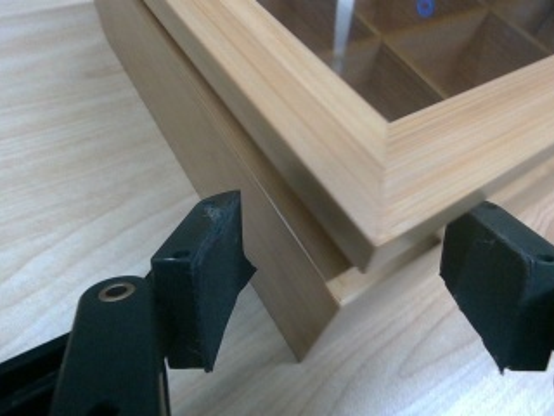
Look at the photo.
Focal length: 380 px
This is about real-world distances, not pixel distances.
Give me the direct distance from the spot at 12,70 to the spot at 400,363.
I get 0.255 m.
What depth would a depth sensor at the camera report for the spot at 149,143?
It's roughly 0.203 m from the lens.
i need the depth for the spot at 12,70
Approximately 0.224 m.
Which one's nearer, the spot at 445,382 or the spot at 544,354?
The spot at 544,354, it seems.
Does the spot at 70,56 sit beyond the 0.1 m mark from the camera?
yep
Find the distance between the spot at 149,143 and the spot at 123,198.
I'd say 0.035 m.
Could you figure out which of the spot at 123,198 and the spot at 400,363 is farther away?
The spot at 123,198 is the more distant one.
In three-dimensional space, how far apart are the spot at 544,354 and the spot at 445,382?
The distance is about 0.092 m.
